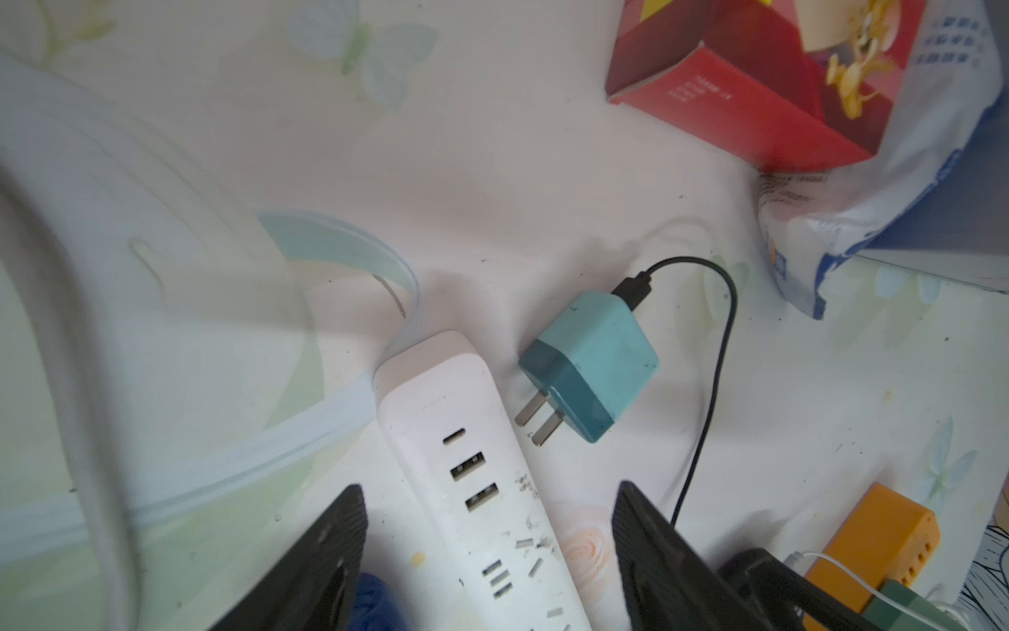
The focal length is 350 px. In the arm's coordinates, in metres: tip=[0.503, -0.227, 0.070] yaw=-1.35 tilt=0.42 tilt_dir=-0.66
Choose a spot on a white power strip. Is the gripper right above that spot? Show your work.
White power strip: pixel (443, 419)
Spot straight below the gripper: (465, 441)
Gap right in the picture ≈ -0.007 m
Gap up in the picture ≈ 0.010 m
Picture right, in the arm's axes = (cos(yaw), sin(yaw)) = (cos(-1.35), sin(-1.35)) = (0.219, -0.976)
Picture up, in the arm's axes = (-sin(yaw), cos(yaw)) = (0.976, 0.219)
Move = gap right × picture right + gap up × picture up = -0.007 × (0.219, -0.976) + 0.010 × (0.976, 0.219) = (0.008, 0.009) m
Goal = tip + move = (0.503, -0.227) + (0.008, 0.009) = (0.511, -0.218) m
Length of the move = √(0.008² + 0.009²) = 0.012 m
Lined up (within 0.02 m)? 0.012 < 0.02, so yes
